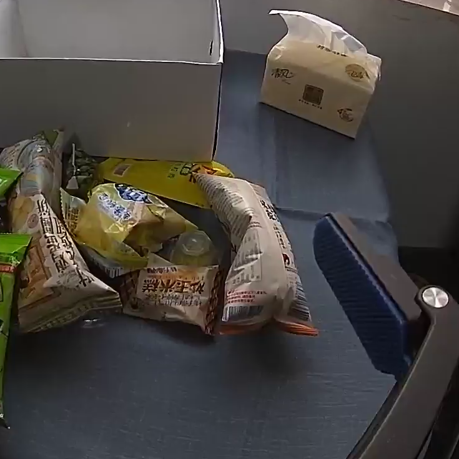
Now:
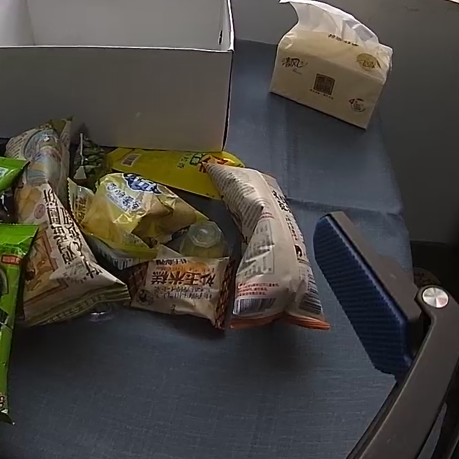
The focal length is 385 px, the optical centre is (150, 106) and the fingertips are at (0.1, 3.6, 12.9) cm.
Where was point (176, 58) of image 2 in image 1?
[166, 70]
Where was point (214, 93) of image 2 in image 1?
[203, 104]
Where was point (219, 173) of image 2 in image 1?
[208, 183]
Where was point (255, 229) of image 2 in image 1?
[243, 238]
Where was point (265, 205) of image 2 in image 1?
[253, 215]
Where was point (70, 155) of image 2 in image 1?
[62, 165]
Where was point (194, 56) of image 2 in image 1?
[184, 68]
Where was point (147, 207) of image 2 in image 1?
[138, 216]
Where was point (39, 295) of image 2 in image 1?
[33, 303]
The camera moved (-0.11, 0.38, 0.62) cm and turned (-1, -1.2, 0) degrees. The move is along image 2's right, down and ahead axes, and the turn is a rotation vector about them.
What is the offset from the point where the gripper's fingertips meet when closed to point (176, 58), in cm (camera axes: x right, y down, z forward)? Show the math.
Same point in image 1: (166, 70)
Lens distortion: small
Without the rotation = (166, 70) rotated by (1, 1.2, 0) degrees = (174, 63)
Shift in y = 63 - 58 = 5 px, too small to triangulate
Depth ≈ 33.0 cm
Right of the camera = (x - centre x) · depth / focal length = (176 - 150) · 33.0 / 385 = 2.2 cm
Down from the camera = (y - centre y) · depth / focal length = (58 - 106) · 33.0 / 385 = -4.1 cm
From the fingertips = (right, down, depth) - fingertips = (2.2, -4.1, 33.0) - (0.1, 3.6, 12.9) = (2.1, -7.7, 20.1) cm
Would closing now pinch that exact spot? no
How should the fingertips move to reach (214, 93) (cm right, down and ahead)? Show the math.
Same point in image 1: (203, 104)
Lens distortion: small
Without the rotation = (203, 104) rotated by (1, 1.2, 0) degrees = (211, 97)
Shift in y = 97 - 93 = 4 px, too small to triangulate
Depth ≈ 34.6 cm
Right of the camera = (x - centre x) · depth / focal length = (214 - 150) · 34.6 / 385 = 5.8 cm
Down from the camera = (y - centre y) · depth / focal length = (93 - 106) · 34.6 / 385 = -1.2 cm
From the fingertips = (right, down, depth) - fingertips = (5.8, -1.2, 34.6) - (0.1, 3.6, 12.9) = (5.7, -4.8, 21.7) cm
Would closing now pinch that exact spot? no
